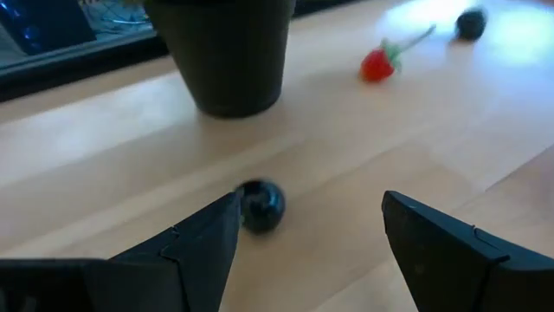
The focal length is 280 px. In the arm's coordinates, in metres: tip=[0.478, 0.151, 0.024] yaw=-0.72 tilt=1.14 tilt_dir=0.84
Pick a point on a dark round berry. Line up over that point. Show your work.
Dark round berry: at (259, 206)
Going straight down, the gripper lands at: (301, 237)
Error right in the image ≈ -0.019 m
Error up in the image ≈ 0.010 m
Image right, in the arm's axes = (cos(yaw), sin(yaw)) = (cos(-0.72), sin(-0.72)) = (0.752, -0.659)
Image up, in the arm's axes = (-sin(yaw), cos(yaw)) = (0.659, 0.752)
Move = error right × image right + error up × image up = -0.019 × (0.752, -0.659) + 0.010 × (0.659, 0.752) = (-0.008, 0.020) m
Goal = tip + move = (0.478, 0.151) + (-0.008, 0.020) = (0.470, 0.171) m
Distance to move = √((-0.008)² + 0.020²) = 0.022 m
Lined up before moving (within 0.02 m)? 0.022 ≥ 0.02, so no
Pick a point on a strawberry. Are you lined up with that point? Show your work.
Strawberry: at (376, 65)
Going straight down, the gripper lands at: (301, 237)
Error right in the image ≈ 0.065 m
Error up in the image ≈ 0.141 m
Image right, in the arm's axes = (cos(yaw), sin(yaw)) = (cos(-0.72), sin(-0.72)) = (0.752, -0.659)
Image up, in the arm's axes = (-sin(yaw), cos(yaw)) = (0.659, 0.752)
Move = error right × image right + error up × image up = 0.065 × (0.752, -0.659) + 0.141 × (0.659, 0.752) = (0.142, 0.063) m
Goal = tip + move = (0.478, 0.151) + (0.142, 0.063) = (0.620, 0.214) m
Distance to move = √(0.142² + 0.063²) = 0.155 m
Lined up (within 0.02 m)? 0.155 ≥ 0.02, so no
